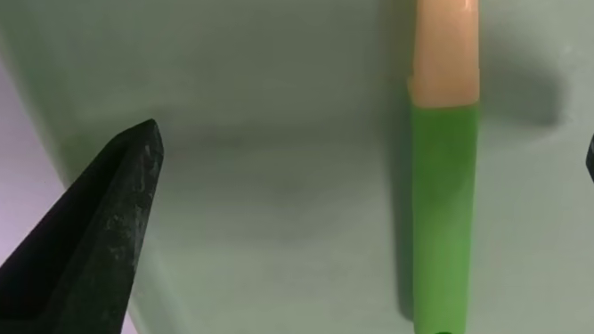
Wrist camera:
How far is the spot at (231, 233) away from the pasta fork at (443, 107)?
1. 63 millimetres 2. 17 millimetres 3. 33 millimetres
1. 63 millimetres
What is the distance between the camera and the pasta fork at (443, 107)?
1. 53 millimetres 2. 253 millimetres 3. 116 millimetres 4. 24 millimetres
3. 116 millimetres
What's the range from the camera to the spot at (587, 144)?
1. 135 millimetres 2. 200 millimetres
1. 135 millimetres
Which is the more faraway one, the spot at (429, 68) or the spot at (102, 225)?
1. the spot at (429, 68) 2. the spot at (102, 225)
1. the spot at (429, 68)
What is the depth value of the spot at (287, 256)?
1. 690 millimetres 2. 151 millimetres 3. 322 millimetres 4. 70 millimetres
2. 151 millimetres
